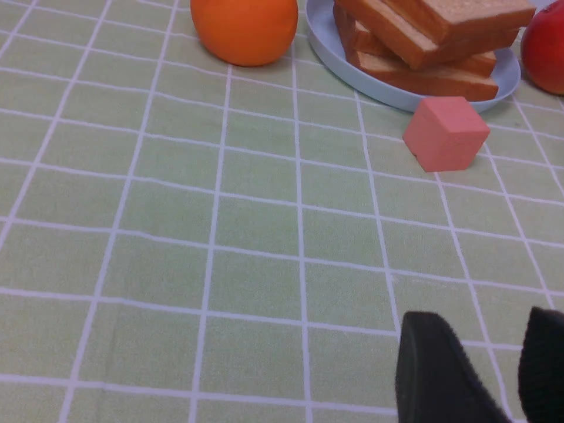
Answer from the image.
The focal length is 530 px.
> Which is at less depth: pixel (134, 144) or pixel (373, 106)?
Pixel (134, 144).
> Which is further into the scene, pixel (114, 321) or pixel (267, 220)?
Pixel (267, 220).
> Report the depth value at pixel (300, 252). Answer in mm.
274 mm.
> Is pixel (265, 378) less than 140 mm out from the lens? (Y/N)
N.
